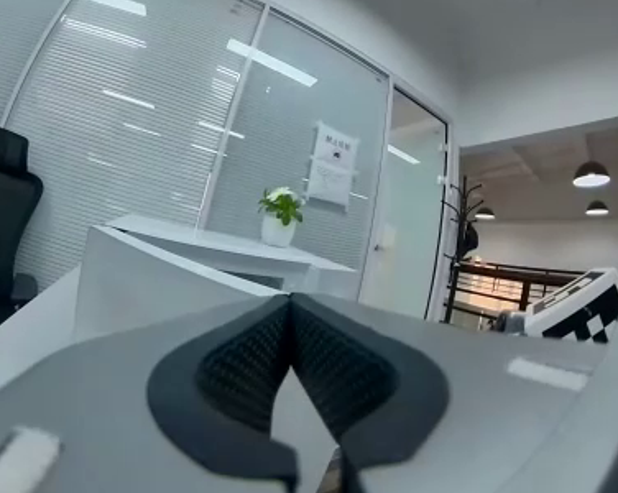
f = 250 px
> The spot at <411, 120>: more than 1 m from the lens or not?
yes
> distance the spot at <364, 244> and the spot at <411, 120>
approx. 1.17 m
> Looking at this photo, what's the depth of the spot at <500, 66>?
approx. 1.75 m
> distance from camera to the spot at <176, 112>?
approx. 0.97 m
